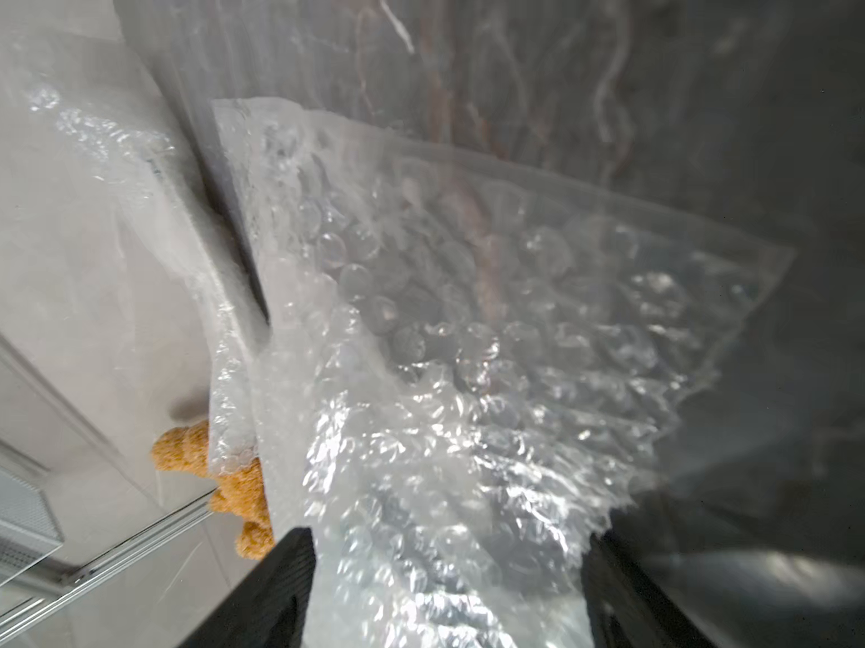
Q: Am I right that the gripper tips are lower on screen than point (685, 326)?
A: yes
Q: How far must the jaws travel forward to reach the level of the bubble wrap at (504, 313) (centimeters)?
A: around 1.9 centimeters
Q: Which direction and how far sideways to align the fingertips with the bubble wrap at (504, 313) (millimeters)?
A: right: 10 millimeters
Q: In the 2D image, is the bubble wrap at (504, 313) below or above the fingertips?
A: above
